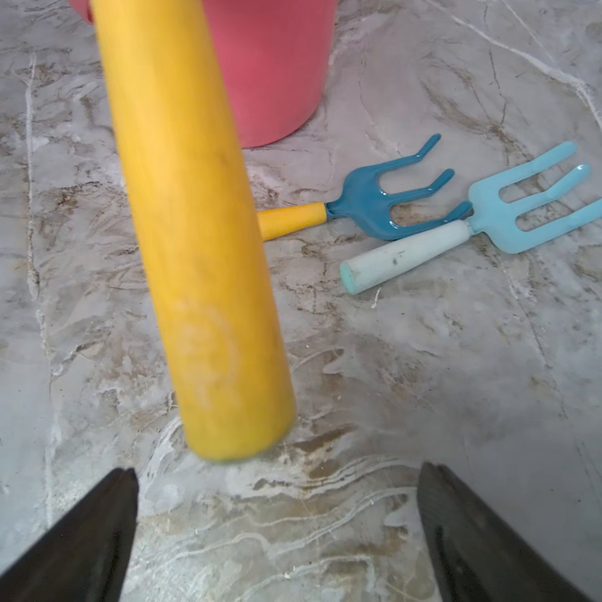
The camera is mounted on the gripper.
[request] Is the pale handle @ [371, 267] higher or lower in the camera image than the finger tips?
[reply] higher
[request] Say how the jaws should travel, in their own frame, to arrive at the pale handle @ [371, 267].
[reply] 2.6 in to the right / 0.9 in down / 7.0 in forward
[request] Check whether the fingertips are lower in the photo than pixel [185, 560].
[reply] no
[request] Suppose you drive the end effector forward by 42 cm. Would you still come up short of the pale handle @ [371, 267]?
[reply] no
